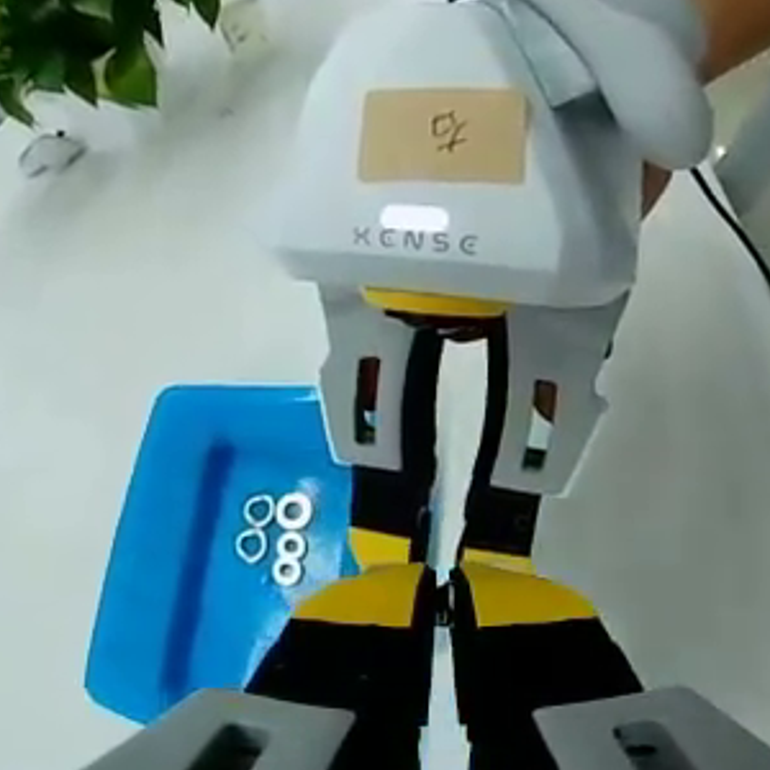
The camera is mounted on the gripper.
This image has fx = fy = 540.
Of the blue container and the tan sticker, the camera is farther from the blue container.
